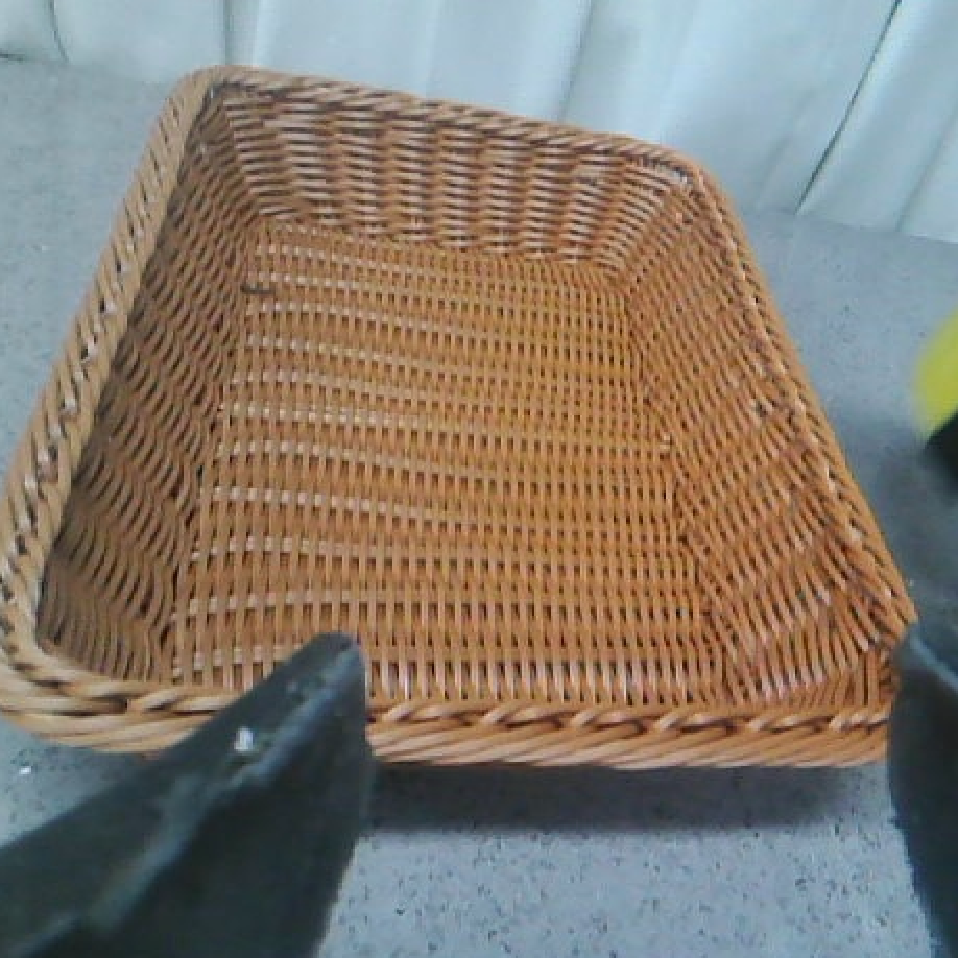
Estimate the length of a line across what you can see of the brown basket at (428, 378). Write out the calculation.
Actual span ≈ 24.3 cm
Opposite edges: (40, 404), (830, 435)
Span in pixels = √((830 − 40)² + (435 − 404)²) = 791 px
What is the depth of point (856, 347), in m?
0.55
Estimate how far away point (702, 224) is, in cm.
47.1
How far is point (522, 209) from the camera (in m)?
0.48
